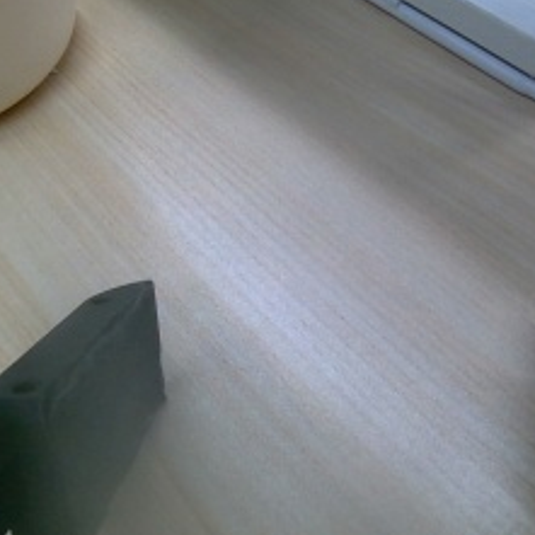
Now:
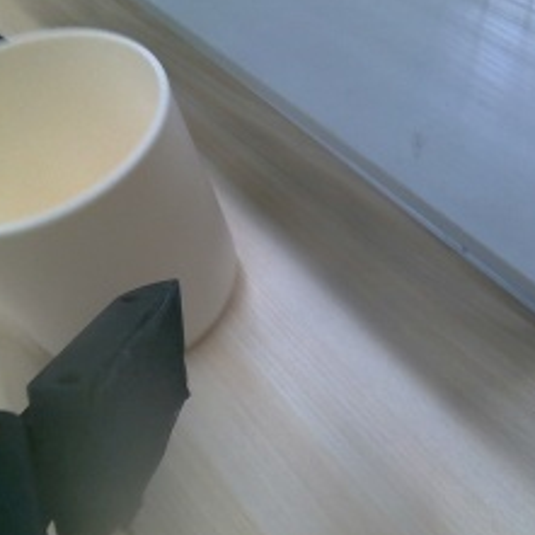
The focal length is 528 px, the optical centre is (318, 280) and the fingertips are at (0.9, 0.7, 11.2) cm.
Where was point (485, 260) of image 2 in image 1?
[431, 12]
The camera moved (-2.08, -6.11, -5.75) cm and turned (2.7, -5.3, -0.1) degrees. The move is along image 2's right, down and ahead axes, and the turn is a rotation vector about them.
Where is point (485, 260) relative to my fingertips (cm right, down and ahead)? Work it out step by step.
In image 1: (431, 12)
Lens distortion: small
Corrected for the turn = (431, 12) rotated by (-2.7, 5.3, 0.1) degrees = (481, 37)
Shift in y = 37 - 260 = -223 px
Pixels from centre = 37 - 280 = -243 px
Depth = (focal length * move down - pixels from centre * move ahead) / shift = (528 * (-6.11) - (-243) * (-5.75)) / (-223) = (-3226.08 - 1397.25) / (-223) = -4623.33 / (-223) = 20.7 cm
Right of the camera = (x - centre x) * depth / focal length = (485 - 318) * 20.7 / 528 = 6.5 cm
Down from the camera = (y - centre y) * depth / focal length = (260 - 280) * 20.7 / 528 = -0.8 cm
Offset = (right, down, depth) - fingertips = (6.5, -0.8, 20.7) - (0.9, 0.7, 11.2) = (5.6, -1.5, 9.5) cm
Would closing now pinch that exact spot? no
